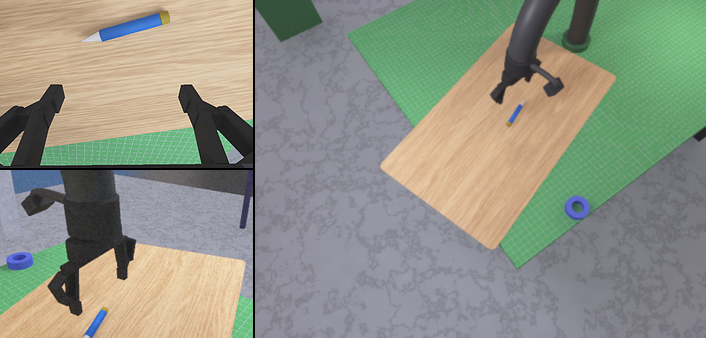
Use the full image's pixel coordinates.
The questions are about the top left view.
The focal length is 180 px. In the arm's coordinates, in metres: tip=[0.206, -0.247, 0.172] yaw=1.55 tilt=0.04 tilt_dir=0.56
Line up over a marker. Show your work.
Marker: at (130, 27)
Going straight down, the gripper lands at: (120, 45)
Offset right in the image: about 0.010 m
Offset up in the image: about 0.028 m
Image right, in the arm's axes = (cos(yaw), sin(yaw)) = (cos(1.55), sin(1.55)) = (0.021, 1.000)
Image up, in the arm's axes = (-sin(yaw), cos(yaw)) = (-1.000, 0.021)
Move = offset right * image right + offset up * image up = 0.010 * (0.021, 1.000) + 0.028 * (-1.000, 0.021) = (-0.028, 0.011) m
Goal = tip + move = (0.206, -0.247) + (-0.028, 0.011) = (0.178, -0.236) m
Length of the move = sqrt((-0.028)^2 + 0.011^2) = 0.030 m
Already lined up (within 0.02 m)? 0.030 >= 0.02, so no
